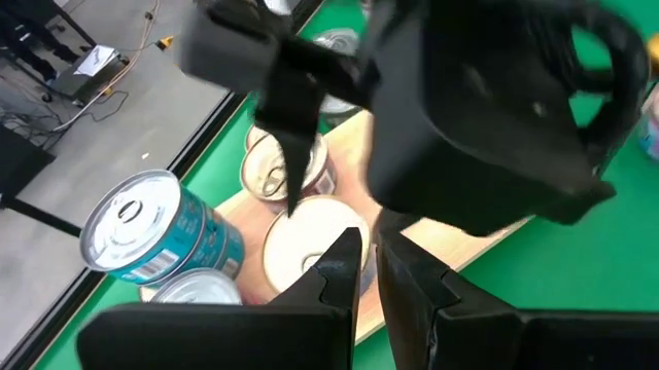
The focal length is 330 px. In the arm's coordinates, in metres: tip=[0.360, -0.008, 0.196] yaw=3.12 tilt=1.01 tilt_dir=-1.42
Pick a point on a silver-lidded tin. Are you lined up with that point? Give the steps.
Silver-lidded tin: at (202, 286)
Spot straight below the gripper: (413, 356)
Gap right in the image: about -0.132 m
Gap up in the image: about 0.033 m
Image right, in the arm's axes = (cos(yaw), sin(yaw)) = (cos(3.12), sin(3.12)) = (-1.000, 0.022)
Image up, in the arm's axes = (-sin(yaw), cos(yaw)) = (-0.022, -1.000)
Move = gap right * image right + gap up * image up = -0.132 * (-1.000, 0.022) + 0.033 * (-0.022, -1.000) = (0.131, -0.036) m
Goal = tip + move = (0.360, -0.008) + (0.131, -0.036) = (0.491, -0.044) m
Distance to move = sqrt(0.131^2 + (-0.036)^2) = 0.136 m
Lined up (within 0.02 m)? 0.136 >= 0.02, so no
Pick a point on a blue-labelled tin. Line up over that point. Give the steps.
Blue-labelled tin: at (145, 230)
Spot straight below the gripper: (413, 356)
Gap right in the image: about -0.166 m
Gap up in the image: about 0.065 m
Image right, in the arm's axes = (cos(yaw), sin(yaw)) = (cos(3.12), sin(3.12)) = (-1.000, 0.022)
Image up, in the arm's axes = (-sin(yaw), cos(yaw)) = (-0.022, -1.000)
Move = gap right * image right + gap up * image up = -0.166 * (-1.000, 0.022) + 0.065 * (-0.022, -1.000) = (0.165, -0.069) m
Goal = tip + move = (0.360, -0.008) + (0.165, -0.069) = (0.525, -0.077) m
Distance to move = sqrt(0.165^2 + (-0.069)^2) = 0.179 m
Lined up already (within 0.02 m)? 0.179 >= 0.02, so no
